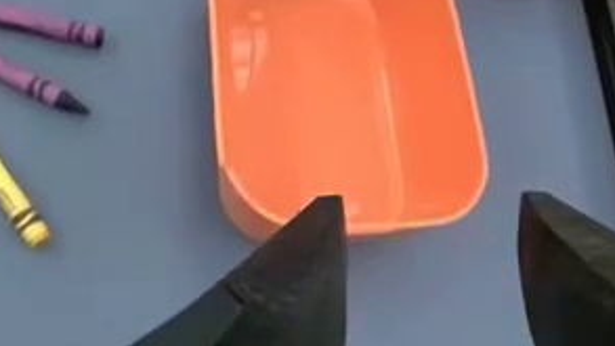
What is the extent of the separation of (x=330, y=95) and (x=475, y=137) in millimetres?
81

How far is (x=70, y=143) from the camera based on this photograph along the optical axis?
11.22 inches

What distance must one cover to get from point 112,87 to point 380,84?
0.125 meters

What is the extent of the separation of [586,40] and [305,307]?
37.6 centimetres

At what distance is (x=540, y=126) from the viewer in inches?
14.18

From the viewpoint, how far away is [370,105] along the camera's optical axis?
1.079ft

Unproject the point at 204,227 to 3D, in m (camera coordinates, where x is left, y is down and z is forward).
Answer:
(0.041, 0.022, 0.289)

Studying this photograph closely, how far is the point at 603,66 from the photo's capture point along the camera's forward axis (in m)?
0.384

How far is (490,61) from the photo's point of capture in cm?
36.6

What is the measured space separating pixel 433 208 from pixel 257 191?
7.5 cm

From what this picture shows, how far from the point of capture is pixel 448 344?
11.86 inches

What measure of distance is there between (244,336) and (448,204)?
216 mm

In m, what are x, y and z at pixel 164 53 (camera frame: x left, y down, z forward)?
(0.063, -0.054, 0.311)

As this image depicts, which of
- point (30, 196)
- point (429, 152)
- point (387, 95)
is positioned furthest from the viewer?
point (387, 95)

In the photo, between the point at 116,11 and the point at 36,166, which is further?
the point at 116,11

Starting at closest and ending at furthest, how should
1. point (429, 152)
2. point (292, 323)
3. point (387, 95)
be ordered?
point (292, 323)
point (429, 152)
point (387, 95)

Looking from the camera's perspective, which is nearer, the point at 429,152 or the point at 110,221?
the point at 110,221

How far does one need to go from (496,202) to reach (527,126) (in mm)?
52

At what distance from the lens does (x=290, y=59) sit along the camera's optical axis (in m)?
0.325

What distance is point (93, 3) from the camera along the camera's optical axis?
310 mm

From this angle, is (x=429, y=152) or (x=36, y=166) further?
(x=429, y=152)

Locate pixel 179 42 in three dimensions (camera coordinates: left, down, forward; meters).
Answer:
(0.058, -0.060, 0.315)

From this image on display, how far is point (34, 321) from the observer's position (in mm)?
259
